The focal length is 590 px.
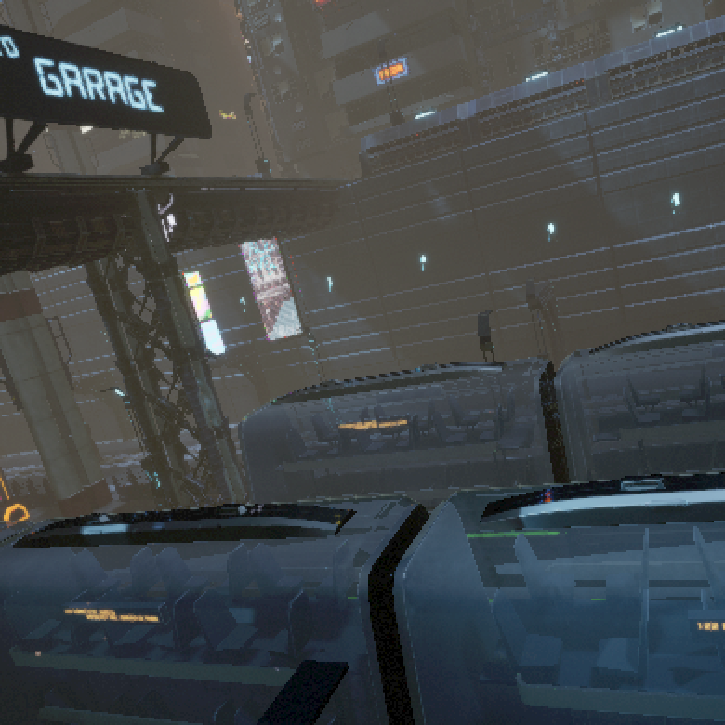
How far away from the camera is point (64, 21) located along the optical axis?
51298mm

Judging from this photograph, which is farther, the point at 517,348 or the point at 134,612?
the point at 517,348

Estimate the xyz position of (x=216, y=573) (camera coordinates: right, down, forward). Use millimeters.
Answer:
(-2490, 3707, 10776)

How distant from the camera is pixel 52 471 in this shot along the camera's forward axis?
27.1m

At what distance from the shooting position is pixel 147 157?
51.3m

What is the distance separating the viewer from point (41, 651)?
10.4m

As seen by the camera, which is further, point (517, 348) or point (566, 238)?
point (517, 348)

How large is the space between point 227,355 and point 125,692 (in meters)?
25.2

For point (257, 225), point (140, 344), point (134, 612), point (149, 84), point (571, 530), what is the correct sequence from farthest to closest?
point (257, 225), point (140, 344), point (149, 84), point (571, 530), point (134, 612)

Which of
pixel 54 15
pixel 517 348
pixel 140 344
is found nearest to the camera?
pixel 140 344

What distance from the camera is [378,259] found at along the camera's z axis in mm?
31712

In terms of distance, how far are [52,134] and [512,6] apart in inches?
1236

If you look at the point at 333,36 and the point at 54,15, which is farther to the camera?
the point at 54,15

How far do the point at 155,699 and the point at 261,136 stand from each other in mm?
59728

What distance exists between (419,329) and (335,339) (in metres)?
5.27

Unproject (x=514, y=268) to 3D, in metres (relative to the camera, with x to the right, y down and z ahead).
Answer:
(7.52, -4.59, 28.43)

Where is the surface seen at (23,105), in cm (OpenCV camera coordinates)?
(-758, -584, 1446)

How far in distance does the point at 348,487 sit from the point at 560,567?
10.3 m

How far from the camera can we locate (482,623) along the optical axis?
27.6ft

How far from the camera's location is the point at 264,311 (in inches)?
1410

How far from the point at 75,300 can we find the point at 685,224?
123 ft

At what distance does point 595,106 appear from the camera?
2535 centimetres

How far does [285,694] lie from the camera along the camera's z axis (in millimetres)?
3784
